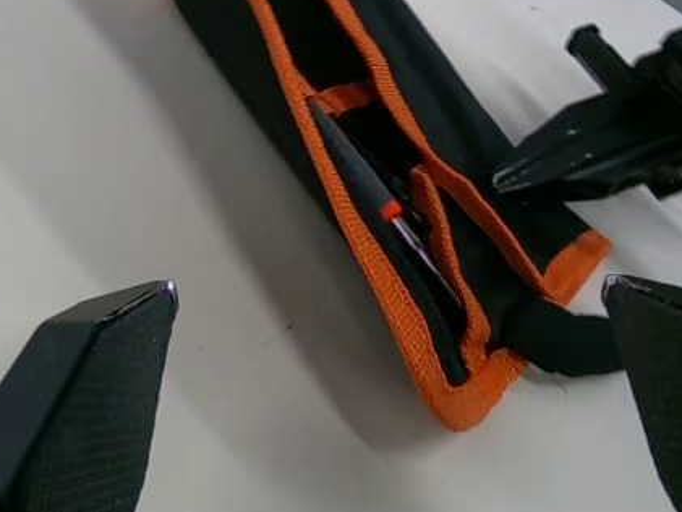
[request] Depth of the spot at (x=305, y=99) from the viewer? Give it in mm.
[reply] 167 millimeters.
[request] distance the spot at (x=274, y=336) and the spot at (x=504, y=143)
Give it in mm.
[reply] 128 millimeters.
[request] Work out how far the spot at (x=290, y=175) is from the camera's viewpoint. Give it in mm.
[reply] 184 millimeters.
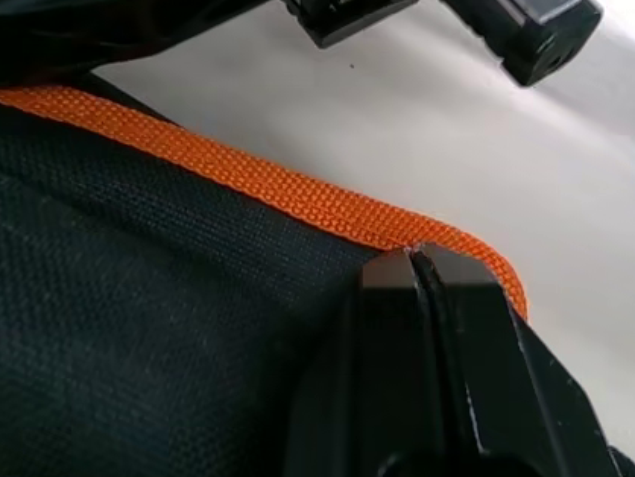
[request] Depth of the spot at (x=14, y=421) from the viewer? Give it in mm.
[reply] 66 millimeters.
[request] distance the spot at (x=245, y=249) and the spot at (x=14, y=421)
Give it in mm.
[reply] 41 millimeters.
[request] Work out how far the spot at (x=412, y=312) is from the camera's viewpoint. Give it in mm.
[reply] 72 millimeters.
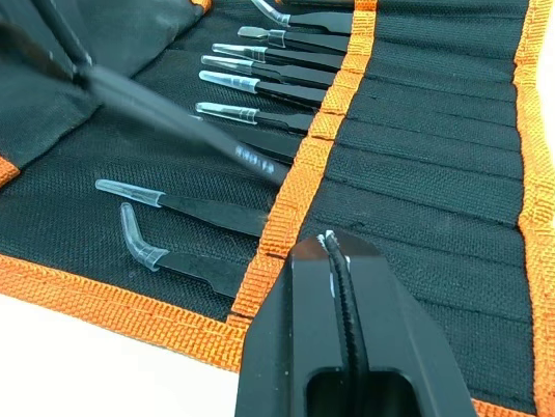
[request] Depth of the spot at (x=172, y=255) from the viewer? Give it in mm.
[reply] 110 millimeters.
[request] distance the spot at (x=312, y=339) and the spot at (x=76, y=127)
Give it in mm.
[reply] 127 millimeters.
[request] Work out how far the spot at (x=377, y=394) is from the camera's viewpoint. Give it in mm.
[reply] 57 millimeters.
